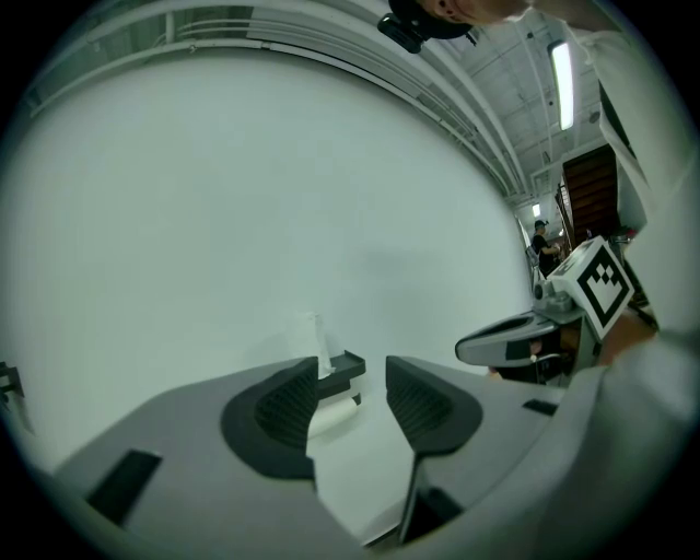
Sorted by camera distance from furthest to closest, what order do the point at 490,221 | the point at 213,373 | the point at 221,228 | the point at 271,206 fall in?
the point at 490,221 → the point at 271,206 → the point at 221,228 → the point at 213,373

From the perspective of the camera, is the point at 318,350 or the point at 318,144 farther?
the point at 318,144

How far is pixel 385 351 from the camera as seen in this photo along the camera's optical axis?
0.40 metres

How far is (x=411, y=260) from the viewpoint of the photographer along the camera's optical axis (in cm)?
50.9

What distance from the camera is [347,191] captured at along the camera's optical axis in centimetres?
43.5

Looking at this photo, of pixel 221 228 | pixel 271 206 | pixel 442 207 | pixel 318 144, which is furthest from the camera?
pixel 442 207

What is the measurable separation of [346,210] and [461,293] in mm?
583

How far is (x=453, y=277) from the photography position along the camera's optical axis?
622mm

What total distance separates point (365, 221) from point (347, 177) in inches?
5.92

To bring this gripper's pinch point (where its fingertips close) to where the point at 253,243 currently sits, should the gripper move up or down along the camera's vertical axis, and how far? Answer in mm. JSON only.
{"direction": "up", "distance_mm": 124}

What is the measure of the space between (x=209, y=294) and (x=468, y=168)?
2.00 metres

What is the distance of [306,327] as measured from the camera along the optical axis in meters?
0.24

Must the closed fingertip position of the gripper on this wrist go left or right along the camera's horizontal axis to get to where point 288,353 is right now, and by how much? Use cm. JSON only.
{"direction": "left", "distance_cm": 13.1}

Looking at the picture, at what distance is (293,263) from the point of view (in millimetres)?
332

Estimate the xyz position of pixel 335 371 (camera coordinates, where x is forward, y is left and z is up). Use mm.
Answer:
(245, 26, -150)

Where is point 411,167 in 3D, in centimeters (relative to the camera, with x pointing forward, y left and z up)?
(64.7, -27.6, 50.7)

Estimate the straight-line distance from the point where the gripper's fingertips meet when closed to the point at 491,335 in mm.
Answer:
140

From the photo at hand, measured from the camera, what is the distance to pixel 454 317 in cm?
58.0

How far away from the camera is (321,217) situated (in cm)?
38.1

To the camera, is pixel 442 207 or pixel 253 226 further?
pixel 442 207

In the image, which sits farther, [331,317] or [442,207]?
[442,207]

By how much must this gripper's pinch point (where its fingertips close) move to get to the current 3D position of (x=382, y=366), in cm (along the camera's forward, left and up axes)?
(27.8, -7.1, -17.3)

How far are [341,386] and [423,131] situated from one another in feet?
4.90

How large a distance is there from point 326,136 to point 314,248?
416 millimetres

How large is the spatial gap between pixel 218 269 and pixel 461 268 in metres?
0.85

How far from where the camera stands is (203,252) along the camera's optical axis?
0.816 ft

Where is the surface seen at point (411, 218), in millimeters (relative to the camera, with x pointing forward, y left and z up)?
(556, -218, 218)
